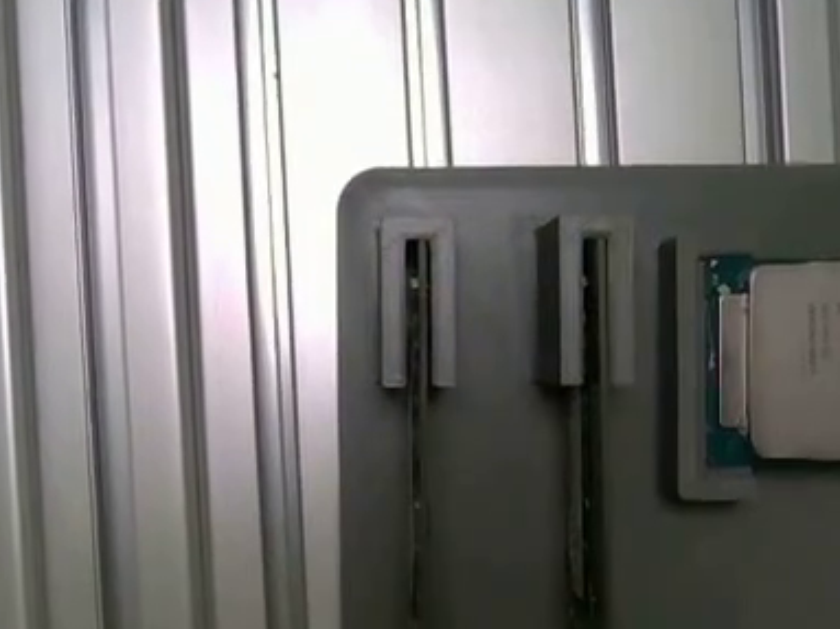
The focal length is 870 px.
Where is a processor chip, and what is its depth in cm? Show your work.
Location: (832, 360)
Edge pixels: (826, 261), (826, 461)
Size in pixels = 461 - 261 = 200 px
Physical size ~ 4.3 cm
Distance = focal length * physical size / size in pixels = 870 * 4.3 / 200 = 18.7 cm
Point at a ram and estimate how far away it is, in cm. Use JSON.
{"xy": [413, 487], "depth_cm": 19.6}
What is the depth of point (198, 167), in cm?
20.7
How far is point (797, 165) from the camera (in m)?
0.197
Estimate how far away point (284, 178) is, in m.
0.206
